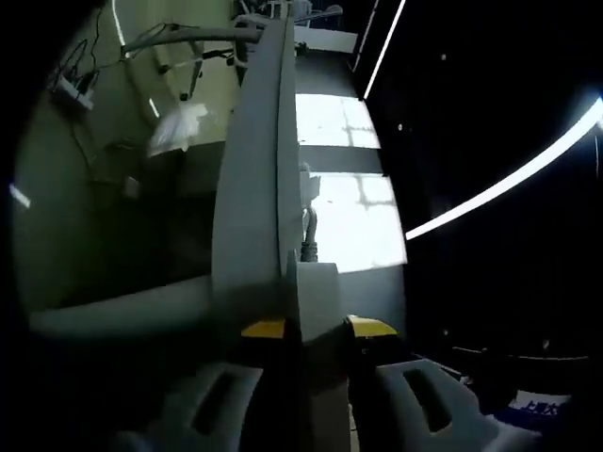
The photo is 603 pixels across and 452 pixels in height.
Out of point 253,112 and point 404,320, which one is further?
point 404,320

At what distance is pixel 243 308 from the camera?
156 mm

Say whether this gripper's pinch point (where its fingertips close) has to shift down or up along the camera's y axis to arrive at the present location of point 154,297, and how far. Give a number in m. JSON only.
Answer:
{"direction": "down", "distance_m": 0.024}

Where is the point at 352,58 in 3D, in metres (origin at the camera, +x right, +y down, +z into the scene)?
(1.100, -4.889, 4.153)

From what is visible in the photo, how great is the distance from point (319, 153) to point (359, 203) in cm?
117.1

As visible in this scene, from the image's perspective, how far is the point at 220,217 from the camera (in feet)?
0.581

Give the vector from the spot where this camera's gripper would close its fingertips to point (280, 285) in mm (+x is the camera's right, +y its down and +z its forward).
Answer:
(-28, 1, 43)

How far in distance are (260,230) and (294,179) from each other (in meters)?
0.061

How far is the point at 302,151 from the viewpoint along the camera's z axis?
3.406 meters

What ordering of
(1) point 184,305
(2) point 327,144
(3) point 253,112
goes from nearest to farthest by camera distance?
(1) point 184,305 < (3) point 253,112 < (2) point 327,144

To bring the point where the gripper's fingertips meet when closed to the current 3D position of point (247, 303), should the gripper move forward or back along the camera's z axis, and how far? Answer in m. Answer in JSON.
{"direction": "forward", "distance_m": 0.034}

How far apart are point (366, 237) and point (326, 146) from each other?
5.989 feet

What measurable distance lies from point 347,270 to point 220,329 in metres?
2.938

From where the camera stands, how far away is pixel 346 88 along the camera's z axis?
4.137 m

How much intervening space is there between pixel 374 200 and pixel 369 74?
3.343 metres

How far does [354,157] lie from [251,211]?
3671mm

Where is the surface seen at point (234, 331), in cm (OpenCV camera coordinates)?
(-7.2, 9.3, 14.8)

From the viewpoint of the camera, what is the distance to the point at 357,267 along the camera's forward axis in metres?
3.000

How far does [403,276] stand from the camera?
3062 millimetres

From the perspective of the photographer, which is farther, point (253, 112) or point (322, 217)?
point (322, 217)

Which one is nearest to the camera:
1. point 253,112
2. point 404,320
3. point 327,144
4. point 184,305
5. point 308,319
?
point 308,319

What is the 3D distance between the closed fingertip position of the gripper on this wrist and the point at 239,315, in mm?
75

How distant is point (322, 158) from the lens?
341.7cm

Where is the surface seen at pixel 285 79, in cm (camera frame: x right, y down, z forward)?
(-4.4, -22.4, 23.8)

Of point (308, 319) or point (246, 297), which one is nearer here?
point (308, 319)

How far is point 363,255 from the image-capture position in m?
3.068

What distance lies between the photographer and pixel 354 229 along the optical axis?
3171mm
